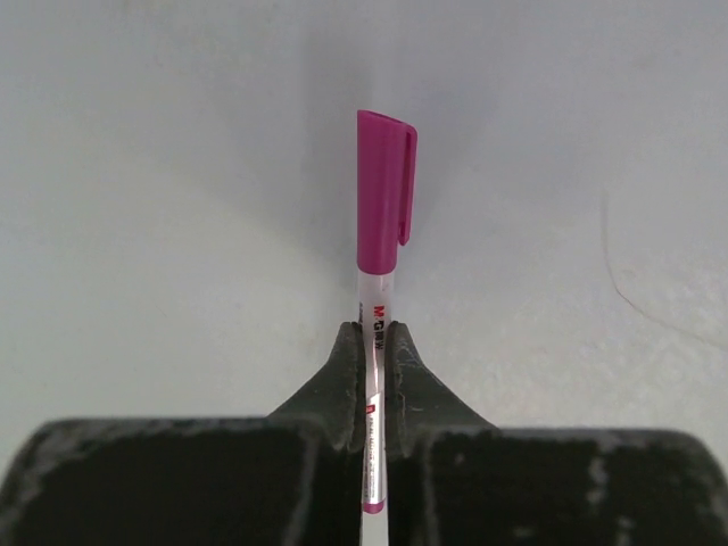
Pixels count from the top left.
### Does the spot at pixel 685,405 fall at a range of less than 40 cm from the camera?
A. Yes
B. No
A.

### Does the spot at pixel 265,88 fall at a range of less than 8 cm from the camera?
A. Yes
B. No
B.

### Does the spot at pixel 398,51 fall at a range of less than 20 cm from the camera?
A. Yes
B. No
A.

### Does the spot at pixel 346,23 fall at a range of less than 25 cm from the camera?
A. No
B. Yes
B.

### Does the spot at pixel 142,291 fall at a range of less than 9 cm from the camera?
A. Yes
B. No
B.

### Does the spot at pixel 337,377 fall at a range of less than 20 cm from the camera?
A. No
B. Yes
B.

